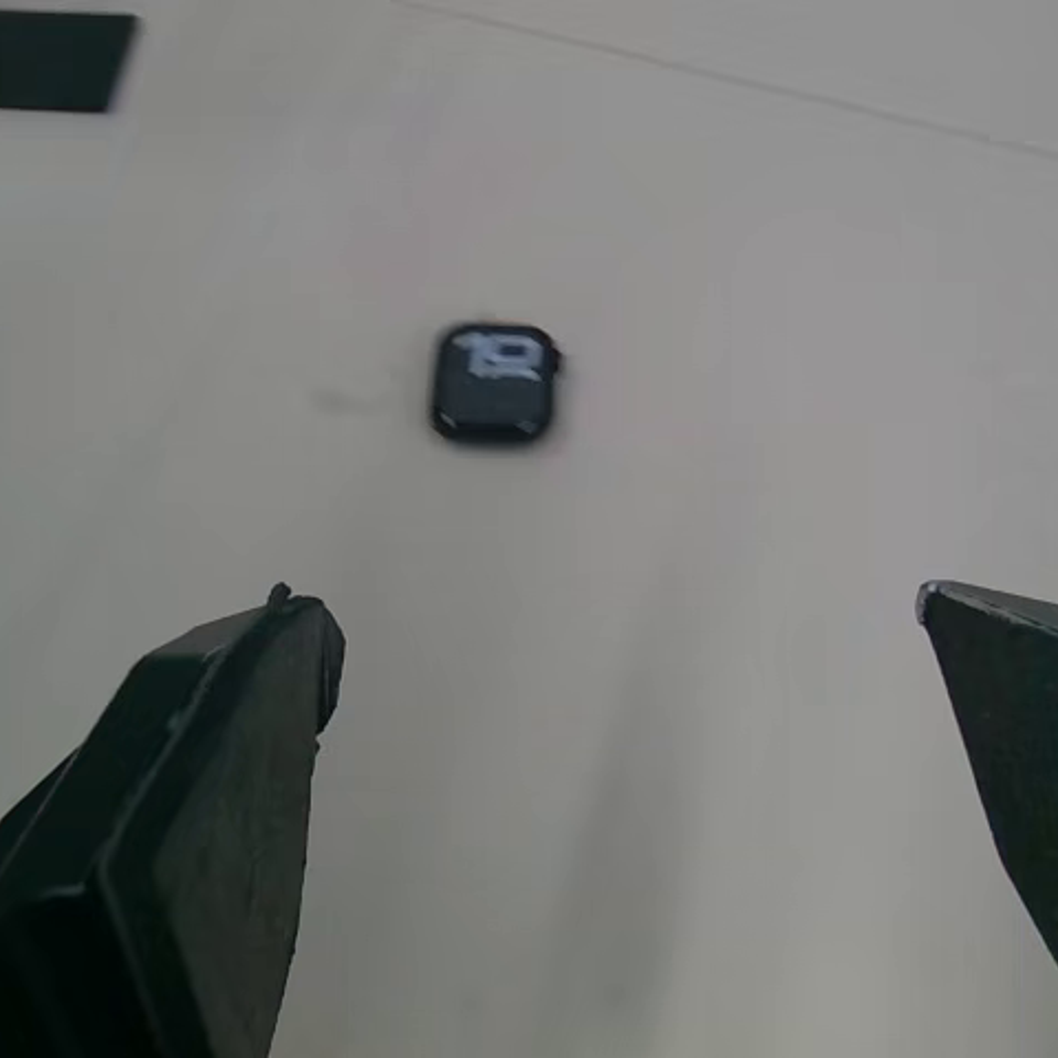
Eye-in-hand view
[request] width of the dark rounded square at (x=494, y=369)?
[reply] 3.3 cm
